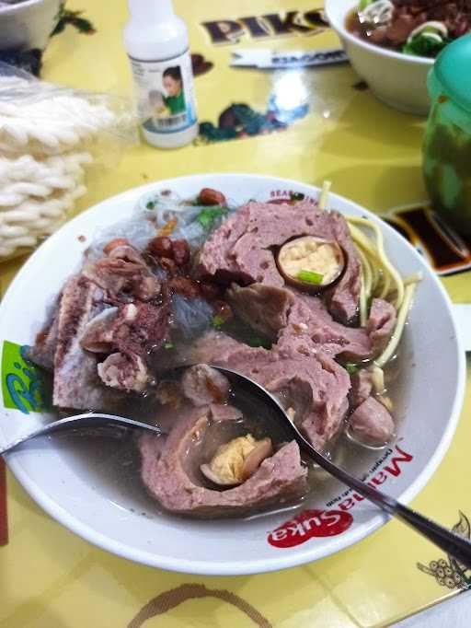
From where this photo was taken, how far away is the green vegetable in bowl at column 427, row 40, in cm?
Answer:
Its depth is about 54.2cm.
